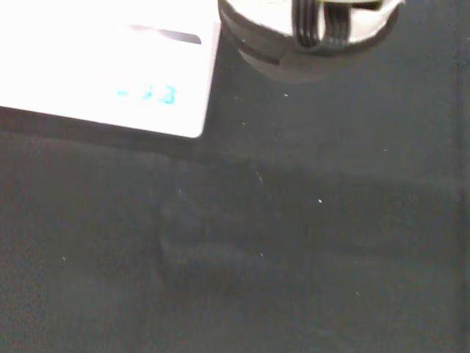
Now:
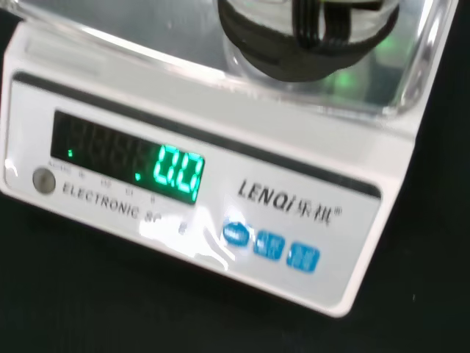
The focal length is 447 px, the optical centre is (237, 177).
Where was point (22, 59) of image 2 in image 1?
out of view
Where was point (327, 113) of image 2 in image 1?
out of view
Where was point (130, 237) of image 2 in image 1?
[55, 100]
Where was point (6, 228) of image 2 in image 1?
out of view
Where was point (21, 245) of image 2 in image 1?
out of view
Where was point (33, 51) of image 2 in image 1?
out of view
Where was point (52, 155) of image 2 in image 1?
out of view
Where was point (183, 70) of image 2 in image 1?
out of view
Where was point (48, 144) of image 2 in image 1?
out of view
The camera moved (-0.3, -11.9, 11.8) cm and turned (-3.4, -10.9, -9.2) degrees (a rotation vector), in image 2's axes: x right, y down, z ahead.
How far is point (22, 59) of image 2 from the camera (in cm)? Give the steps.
In image 1: out of view, so can't triangulate
Depth by eye: about 20.4 cm
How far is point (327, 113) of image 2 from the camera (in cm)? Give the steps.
In image 1: out of view, so can't triangulate
Depth by eye: about 18.1 cm
